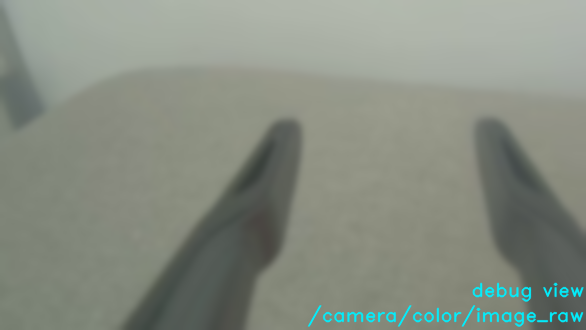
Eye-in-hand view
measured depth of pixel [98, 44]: 83.0 cm
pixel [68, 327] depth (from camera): 26.7 cm
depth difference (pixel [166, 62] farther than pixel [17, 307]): 51.9 cm
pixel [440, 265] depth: 26.0 cm
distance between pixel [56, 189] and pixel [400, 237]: 24.8 cm
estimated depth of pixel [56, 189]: 36.4 cm
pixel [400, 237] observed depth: 28.0 cm
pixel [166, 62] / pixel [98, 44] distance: 12.8 cm
